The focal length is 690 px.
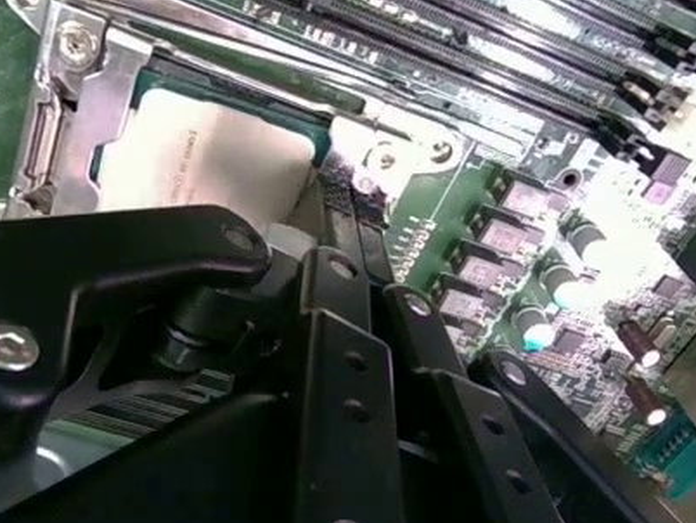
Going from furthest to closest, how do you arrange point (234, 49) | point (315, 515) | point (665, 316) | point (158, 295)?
point (665, 316) → point (234, 49) → point (158, 295) → point (315, 515)

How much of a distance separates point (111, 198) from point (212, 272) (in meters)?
0.060

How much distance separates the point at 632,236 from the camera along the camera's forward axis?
17.6 centimetres

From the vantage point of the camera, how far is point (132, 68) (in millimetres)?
136

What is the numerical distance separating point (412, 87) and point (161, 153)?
5.6 cm

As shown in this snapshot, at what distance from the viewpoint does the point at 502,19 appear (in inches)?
5.65

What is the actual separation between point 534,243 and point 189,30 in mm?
95

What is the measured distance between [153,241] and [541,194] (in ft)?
0.313

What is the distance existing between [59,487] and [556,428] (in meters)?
0.076

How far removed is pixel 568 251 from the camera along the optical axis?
177 mm

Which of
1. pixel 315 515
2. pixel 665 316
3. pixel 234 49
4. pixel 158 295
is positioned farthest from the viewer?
pixel 665 316

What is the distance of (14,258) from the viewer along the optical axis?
0.081 meters

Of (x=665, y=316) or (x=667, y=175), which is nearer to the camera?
(x=667, y=175)

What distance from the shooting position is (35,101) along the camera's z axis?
0.139m

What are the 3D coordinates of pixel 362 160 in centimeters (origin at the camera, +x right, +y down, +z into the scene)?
(0.3, -2.2, 15.3)

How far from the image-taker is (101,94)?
13.8 centimetres

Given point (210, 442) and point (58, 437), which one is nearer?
point (210, 442)

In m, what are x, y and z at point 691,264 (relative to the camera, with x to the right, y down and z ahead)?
(0.084, 0.001, 0.176)

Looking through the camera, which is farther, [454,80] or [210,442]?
[454,80]

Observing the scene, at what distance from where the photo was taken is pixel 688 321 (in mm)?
192

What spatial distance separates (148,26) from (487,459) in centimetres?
10.5

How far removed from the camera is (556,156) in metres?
0.163

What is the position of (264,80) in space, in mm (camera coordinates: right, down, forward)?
(-18, -38, 144)
